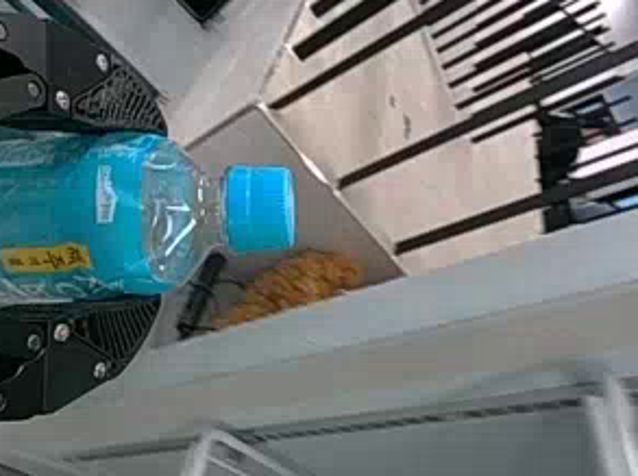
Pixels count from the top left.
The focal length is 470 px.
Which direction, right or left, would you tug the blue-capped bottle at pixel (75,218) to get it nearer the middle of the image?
right
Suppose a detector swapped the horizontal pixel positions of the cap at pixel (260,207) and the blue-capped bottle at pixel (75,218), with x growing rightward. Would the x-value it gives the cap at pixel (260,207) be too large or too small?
too small
